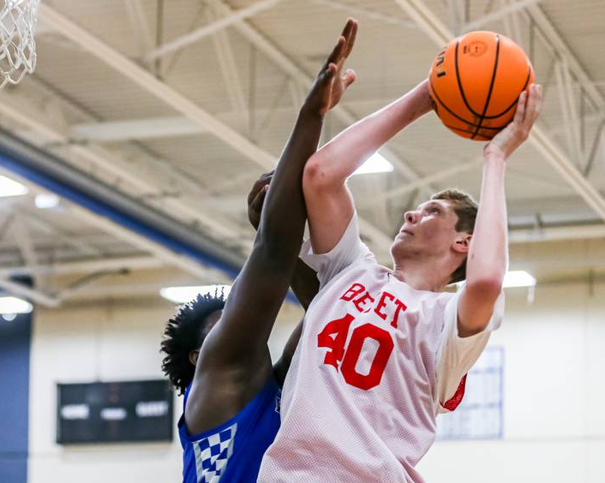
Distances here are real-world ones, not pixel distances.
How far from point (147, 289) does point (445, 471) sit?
538 centimetres

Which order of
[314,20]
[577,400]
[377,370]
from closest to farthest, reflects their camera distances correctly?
[377,370] < [314,20] < [577,400]

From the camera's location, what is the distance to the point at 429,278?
3280 millimetres

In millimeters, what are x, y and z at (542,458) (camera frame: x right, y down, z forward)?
(3205, 2906, 15672)

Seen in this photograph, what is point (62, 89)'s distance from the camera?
12.5 metres

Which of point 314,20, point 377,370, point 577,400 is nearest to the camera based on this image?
point 377,370

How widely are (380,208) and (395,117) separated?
11.7m

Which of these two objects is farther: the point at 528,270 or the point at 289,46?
the point at 528,270

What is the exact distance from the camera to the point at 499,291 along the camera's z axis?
287 centimetres

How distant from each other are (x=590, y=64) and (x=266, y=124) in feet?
10.8

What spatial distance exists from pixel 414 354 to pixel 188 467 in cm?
75

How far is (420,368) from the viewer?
3.00 m

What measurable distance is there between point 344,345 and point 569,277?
13.9m

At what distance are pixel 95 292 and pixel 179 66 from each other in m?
7.71

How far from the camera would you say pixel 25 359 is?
18.8 meters

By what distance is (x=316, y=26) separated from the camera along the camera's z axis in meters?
10.9

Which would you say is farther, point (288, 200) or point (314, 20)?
point (314, 20)

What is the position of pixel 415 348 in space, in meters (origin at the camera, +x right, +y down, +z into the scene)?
(0.29, 0.28, 3.01)

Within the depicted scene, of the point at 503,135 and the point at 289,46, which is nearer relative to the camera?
the point at 503,135

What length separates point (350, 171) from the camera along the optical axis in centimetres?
308

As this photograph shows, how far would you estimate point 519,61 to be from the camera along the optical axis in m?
3.12

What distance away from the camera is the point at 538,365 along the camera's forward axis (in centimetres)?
1601

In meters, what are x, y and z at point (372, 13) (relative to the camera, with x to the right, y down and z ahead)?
(0.58, -1.91, 9.80)
